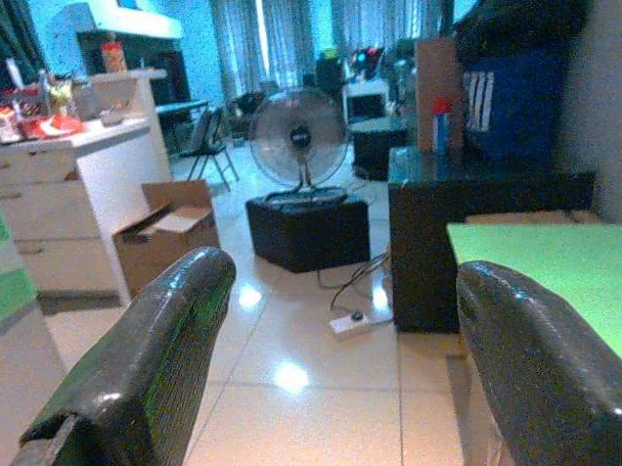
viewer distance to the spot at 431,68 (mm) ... 1291
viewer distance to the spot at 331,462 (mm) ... 906
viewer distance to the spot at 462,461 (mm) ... 880
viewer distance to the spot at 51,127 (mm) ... 1447
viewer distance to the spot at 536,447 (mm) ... 69
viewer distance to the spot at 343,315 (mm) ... 1397
